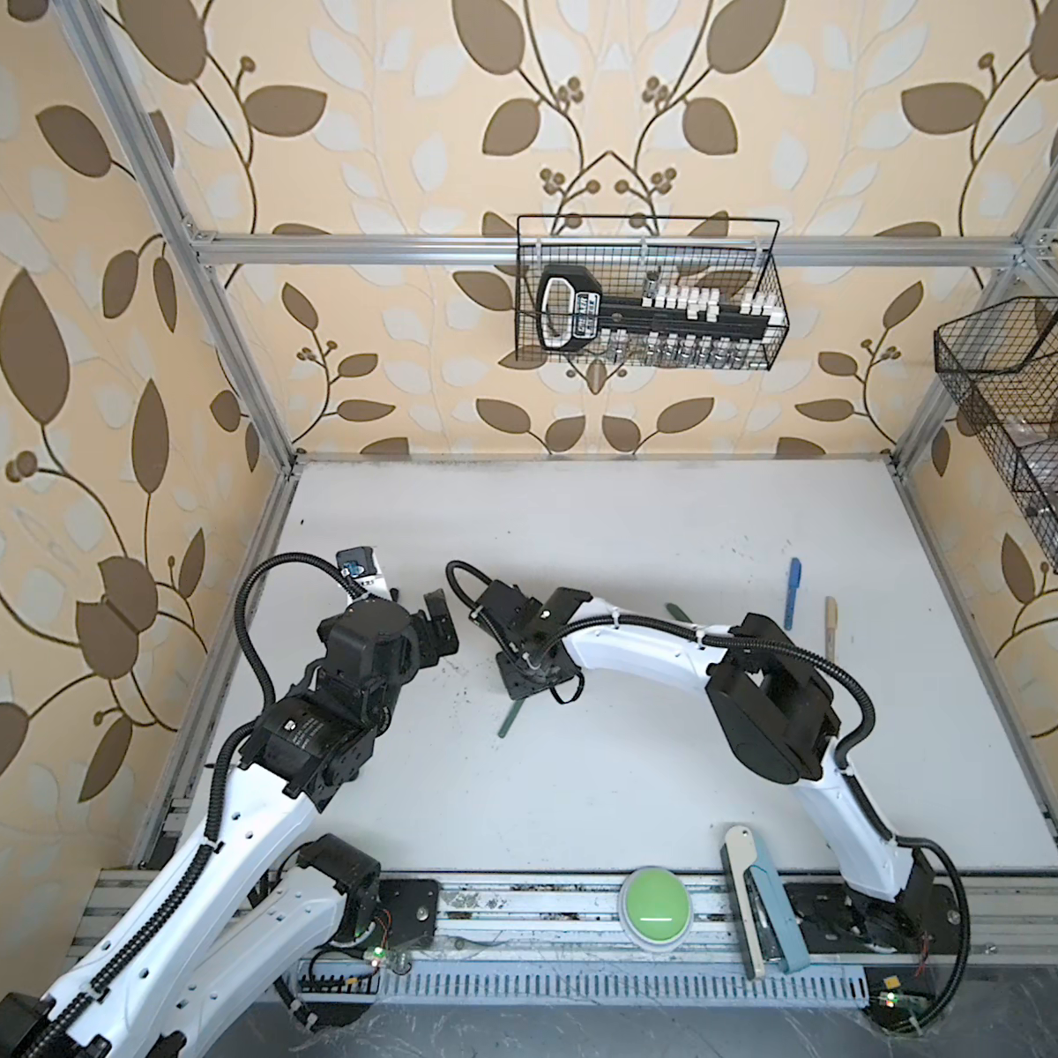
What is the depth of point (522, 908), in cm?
76.3
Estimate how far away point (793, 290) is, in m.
0.99
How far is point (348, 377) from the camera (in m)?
1.12
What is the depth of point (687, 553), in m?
1.08
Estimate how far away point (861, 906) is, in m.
0.67
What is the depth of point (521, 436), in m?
1.22
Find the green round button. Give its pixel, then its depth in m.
(656, 911), 0.732 m
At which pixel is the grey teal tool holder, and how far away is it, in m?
(767, 930), 0.720 m
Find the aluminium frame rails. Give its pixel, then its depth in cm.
(497, 920), 76.3 cm
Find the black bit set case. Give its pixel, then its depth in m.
(662, 324), 0.846 m
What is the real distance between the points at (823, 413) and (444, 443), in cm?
70.1
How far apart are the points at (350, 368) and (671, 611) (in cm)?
67.3
